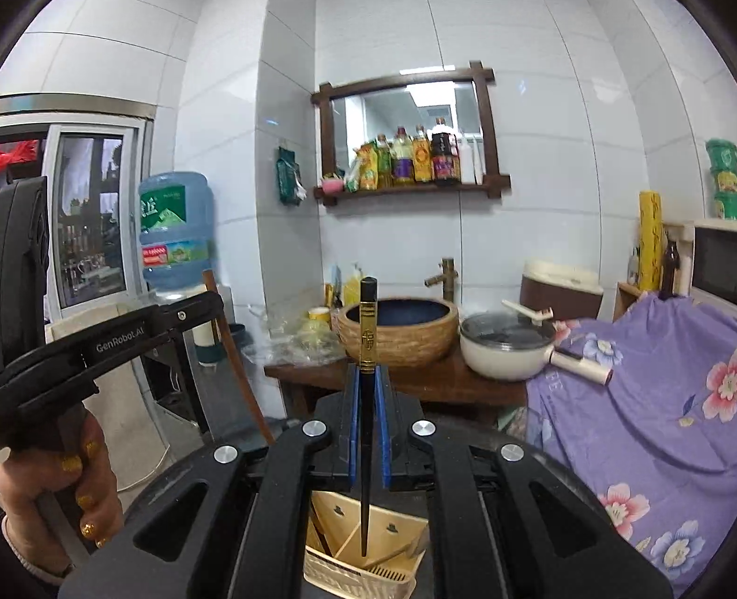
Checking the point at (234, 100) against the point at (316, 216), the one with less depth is the point at (234, 100).
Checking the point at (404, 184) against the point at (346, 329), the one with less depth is the point at (346, 329).
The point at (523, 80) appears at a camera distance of 78.0 cm.
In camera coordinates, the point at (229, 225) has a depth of 88.6 cm.
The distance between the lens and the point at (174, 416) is 82.1 cm.
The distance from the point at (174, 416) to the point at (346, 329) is 73.2 cm.
